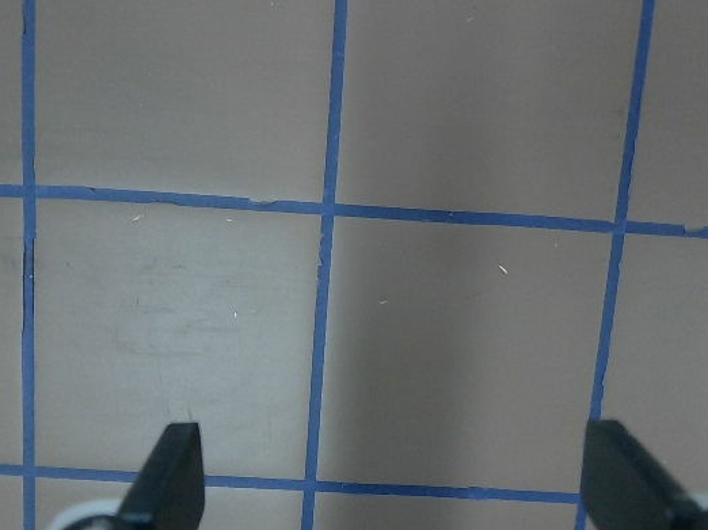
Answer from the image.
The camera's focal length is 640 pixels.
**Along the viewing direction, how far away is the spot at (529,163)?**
514 millimeters

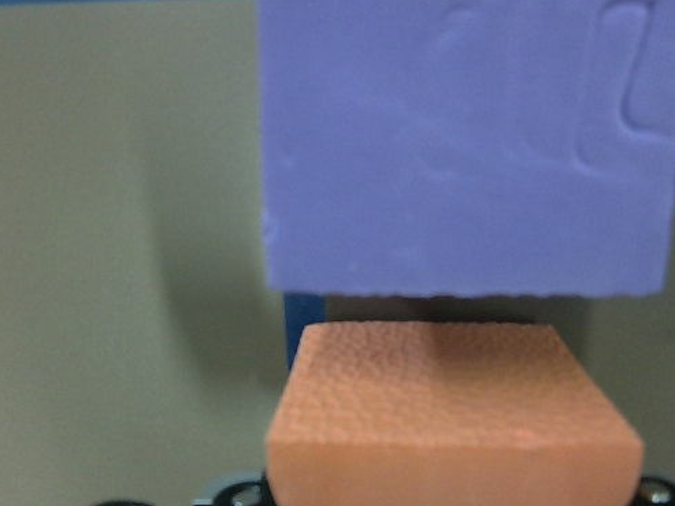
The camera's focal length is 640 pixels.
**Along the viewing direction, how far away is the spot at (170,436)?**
168 millimeters

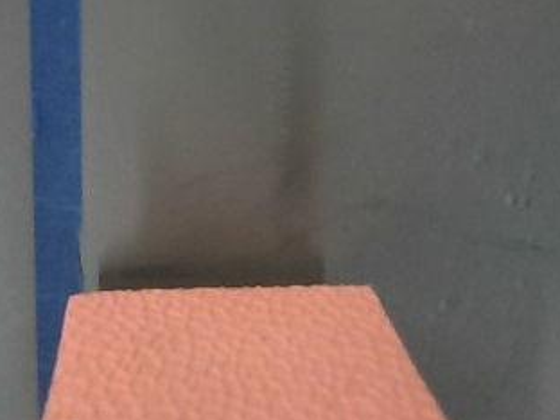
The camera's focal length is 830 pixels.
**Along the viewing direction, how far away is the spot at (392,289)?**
180 millimeters

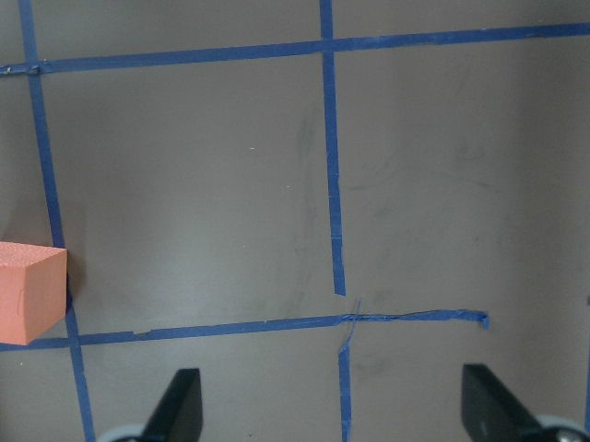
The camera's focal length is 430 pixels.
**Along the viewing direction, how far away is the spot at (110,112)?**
356 millimeters

